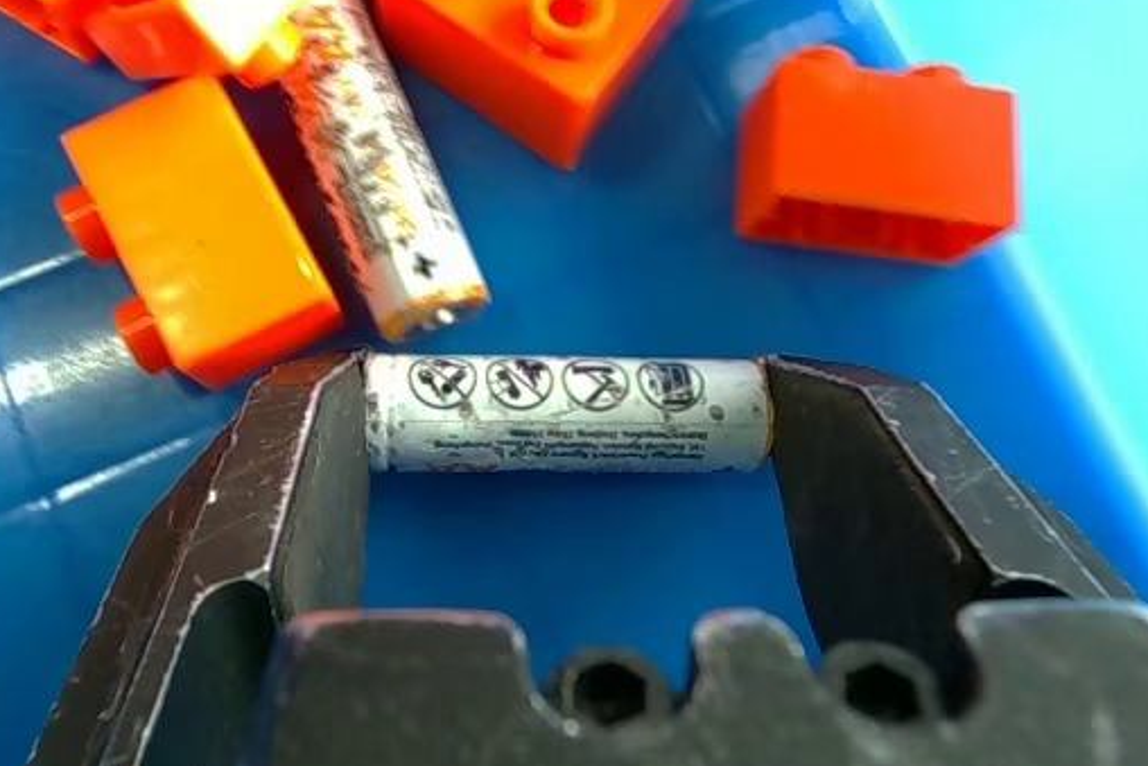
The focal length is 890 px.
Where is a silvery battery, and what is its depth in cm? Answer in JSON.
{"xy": [446, 412], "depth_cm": 10.4}
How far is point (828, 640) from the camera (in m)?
0.09
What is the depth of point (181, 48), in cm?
10.3
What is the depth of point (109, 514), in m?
0.11
